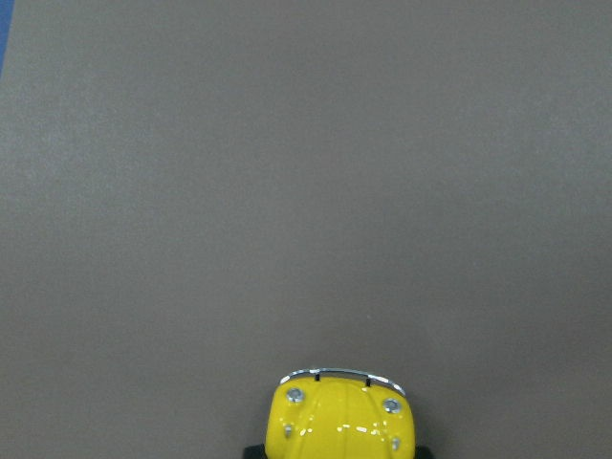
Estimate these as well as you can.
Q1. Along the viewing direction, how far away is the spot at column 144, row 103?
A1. About 19.3 centimetres

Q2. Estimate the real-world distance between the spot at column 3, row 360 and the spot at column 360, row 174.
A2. About 16.1 centimetres

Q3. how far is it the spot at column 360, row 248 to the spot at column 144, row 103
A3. About 11.2 centimetres

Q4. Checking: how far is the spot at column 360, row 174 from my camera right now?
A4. About 18.7 centimetres

